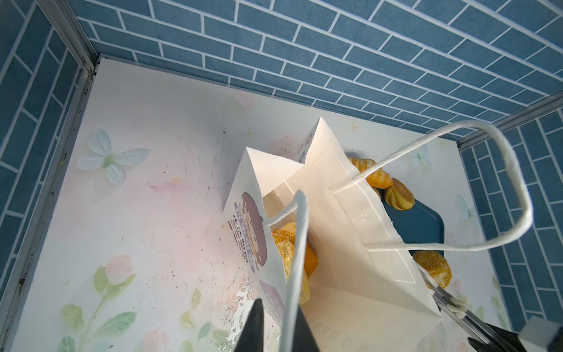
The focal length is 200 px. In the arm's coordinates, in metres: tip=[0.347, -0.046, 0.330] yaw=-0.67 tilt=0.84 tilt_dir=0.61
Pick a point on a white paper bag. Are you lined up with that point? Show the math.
White paper bag: at (370, 308)
Where the gripper would land, going straight down: (220, 276)
Offset right in the picture ≈ 0.160 m
Offset up in the picture ≈ -0.029 m
Picture right, in the arm's axes = (cos(yaw), sin(yaw)) = (cos(-0.67), sin(-0.67)) = (0.784, -0.621)
Picture up, in the arm's axes = (-sin(yaw), cos(yaw)) = (0.621, 0.784)
Move = offset right · picture right + offset up · picture up = 0.160 · (0.784, -0.621) + (-0.029) · (0.621, 0.784) = (0.107, -0.122) m
Goal = tip + move = (0.347, -0.046) + (0.107, -0.122) = (0.454, -0.168) m
Length of the move = √(0.107² + (-0.122)²) = 0.162 m
Lined up (within 0.02 m)? 0.162 ≥ 0.02, so no
